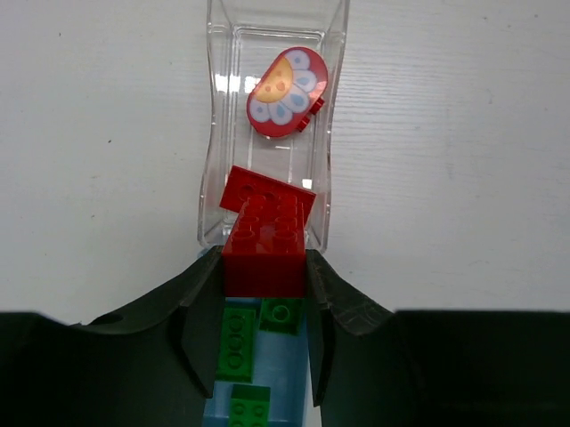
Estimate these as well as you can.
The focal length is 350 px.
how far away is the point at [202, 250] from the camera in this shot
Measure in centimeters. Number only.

28.4

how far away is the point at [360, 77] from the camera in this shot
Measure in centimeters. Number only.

26.3

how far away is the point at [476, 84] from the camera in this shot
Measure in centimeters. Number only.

26.3

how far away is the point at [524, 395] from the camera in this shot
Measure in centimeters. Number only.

2.9

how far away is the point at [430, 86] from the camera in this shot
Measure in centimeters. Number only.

26.3

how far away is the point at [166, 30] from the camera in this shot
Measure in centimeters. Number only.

25.9

